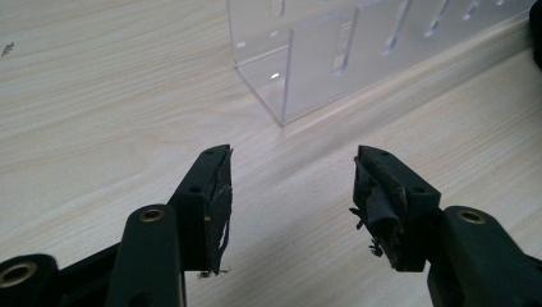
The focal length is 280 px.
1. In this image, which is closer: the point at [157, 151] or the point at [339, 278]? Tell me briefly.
The point at [339, 278] is closest.
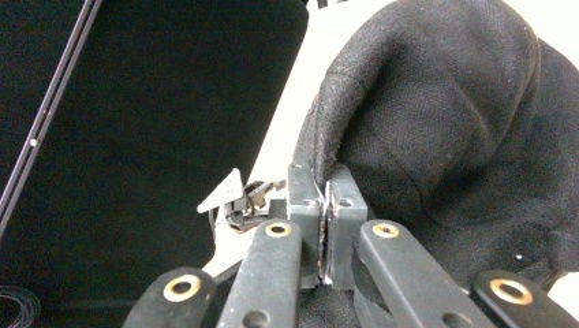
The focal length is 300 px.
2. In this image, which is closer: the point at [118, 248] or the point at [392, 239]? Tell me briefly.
The point at [392, 239] is closest.
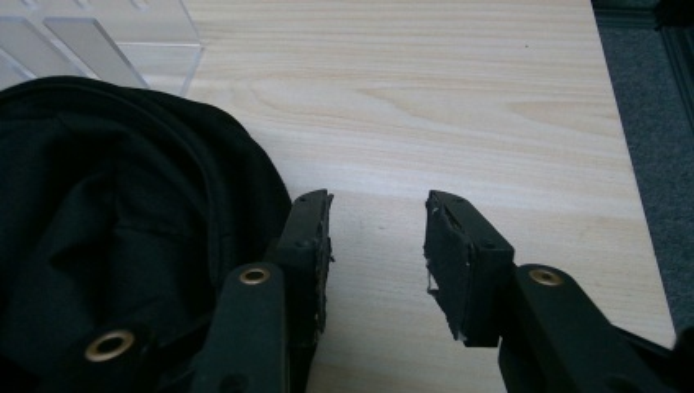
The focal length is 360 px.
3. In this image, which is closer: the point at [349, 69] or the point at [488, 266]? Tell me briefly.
The point at [488, 266] is closest.
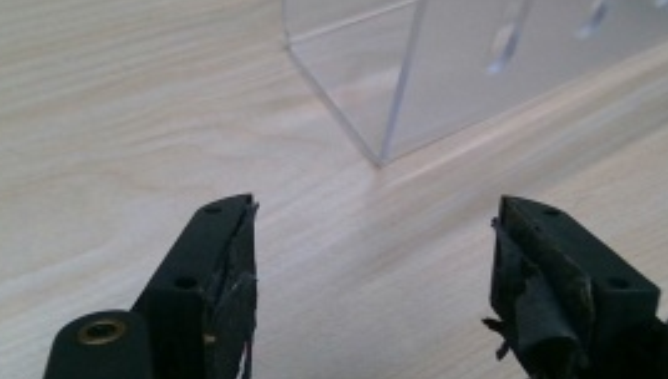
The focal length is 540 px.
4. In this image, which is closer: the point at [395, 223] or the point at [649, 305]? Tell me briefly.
The point at [649, 305] is closest.
